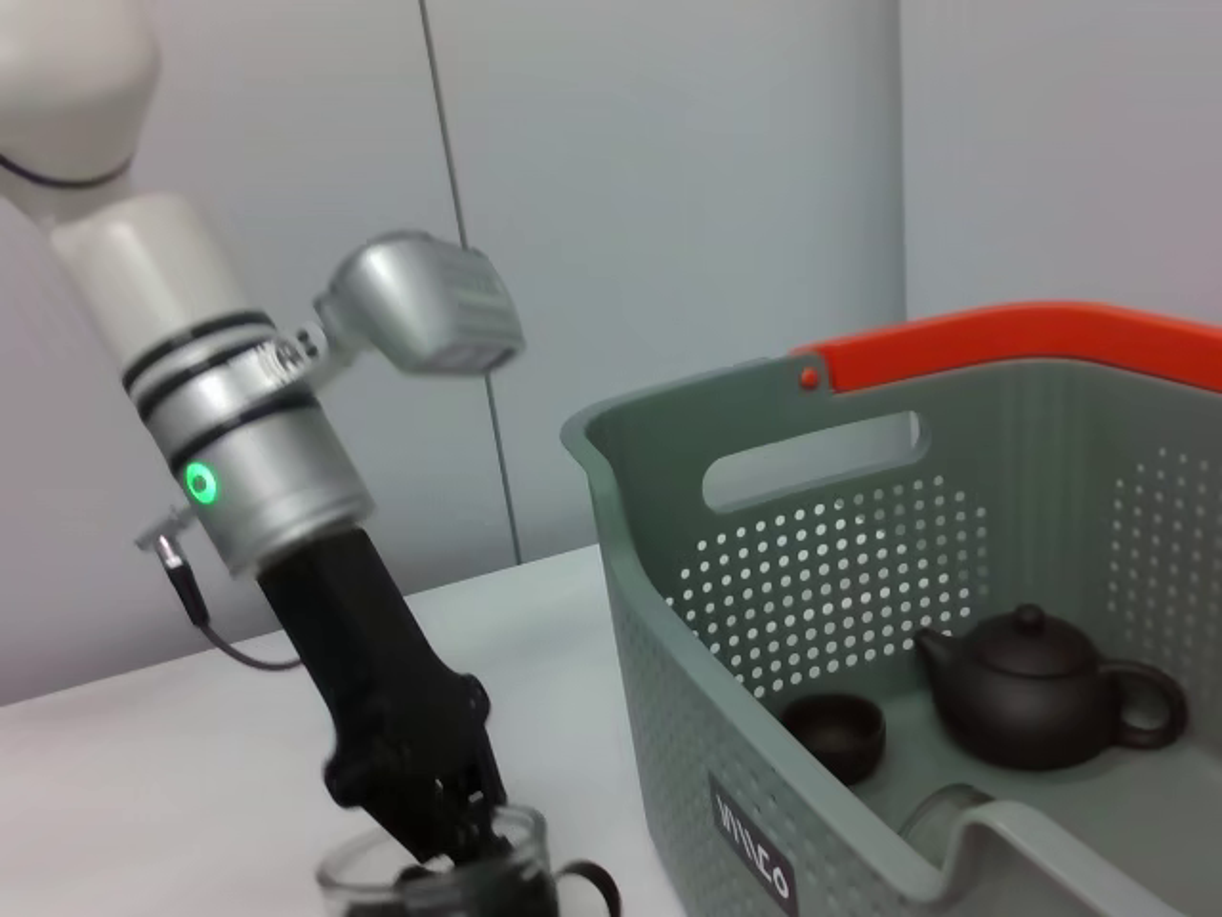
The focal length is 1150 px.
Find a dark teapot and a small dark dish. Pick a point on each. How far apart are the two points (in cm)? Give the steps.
Dark teapot: pixel (1028, 698), depth ≈ 50.2 cm
Small dark dish: pixel (837, 726), depth ≈ 53.5 cm
Offset across the image ≈ 7.8 cm
Depth offset = 53.5 - 50.2 = 3.3 cm
Straight-line distance = √(offset across the image² + depth offset²) = √(7.8² + 3.3²) = 8.5 cm
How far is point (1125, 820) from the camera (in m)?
0.48
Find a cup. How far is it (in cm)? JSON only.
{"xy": [379, 870], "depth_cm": 51.3}
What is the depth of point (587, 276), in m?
0.76
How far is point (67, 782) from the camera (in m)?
0.61
